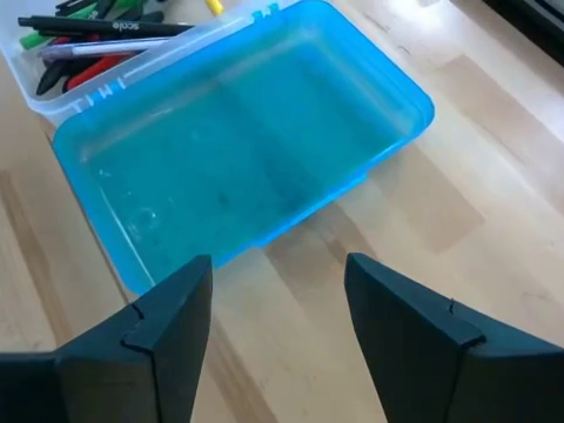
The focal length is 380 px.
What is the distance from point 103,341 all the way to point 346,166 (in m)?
0.221

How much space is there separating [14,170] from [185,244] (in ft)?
0.435

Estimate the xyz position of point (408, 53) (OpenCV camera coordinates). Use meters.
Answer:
(0.097, -0.123, 0.304)

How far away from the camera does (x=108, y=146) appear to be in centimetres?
25.2

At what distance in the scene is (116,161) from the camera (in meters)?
0.250

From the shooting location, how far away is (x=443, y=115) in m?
0.283

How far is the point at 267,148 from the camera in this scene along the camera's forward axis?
26.3 centimetres

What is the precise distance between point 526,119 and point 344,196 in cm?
14.8

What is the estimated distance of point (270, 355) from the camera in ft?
0.704

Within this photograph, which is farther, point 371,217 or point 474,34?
point 474,34

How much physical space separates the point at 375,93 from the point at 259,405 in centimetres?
21.7

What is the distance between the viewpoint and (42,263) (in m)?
0.224

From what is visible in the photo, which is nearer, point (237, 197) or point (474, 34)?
point (237, 197)

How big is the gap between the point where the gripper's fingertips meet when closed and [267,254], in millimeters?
128

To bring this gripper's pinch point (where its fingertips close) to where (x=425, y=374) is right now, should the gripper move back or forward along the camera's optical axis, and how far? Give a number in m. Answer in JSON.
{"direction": "back", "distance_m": 0.038}

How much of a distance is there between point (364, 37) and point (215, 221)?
161 mm

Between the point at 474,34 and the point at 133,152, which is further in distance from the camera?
the point at 474,34

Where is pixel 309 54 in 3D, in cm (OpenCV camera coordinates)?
(2.1, -12.0, 29.5)

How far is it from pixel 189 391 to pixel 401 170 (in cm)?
22.0

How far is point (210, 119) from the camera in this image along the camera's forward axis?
0.268 m

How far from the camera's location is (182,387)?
0.243ft

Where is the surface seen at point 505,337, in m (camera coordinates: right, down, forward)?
(0.037, 0.021, 0.066)

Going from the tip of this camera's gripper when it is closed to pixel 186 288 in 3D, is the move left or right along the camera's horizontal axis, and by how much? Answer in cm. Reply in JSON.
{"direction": "left", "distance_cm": 2.2}

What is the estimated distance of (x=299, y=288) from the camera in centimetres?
23.0

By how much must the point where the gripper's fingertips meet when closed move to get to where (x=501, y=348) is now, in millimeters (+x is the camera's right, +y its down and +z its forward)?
(32, 3, -48)
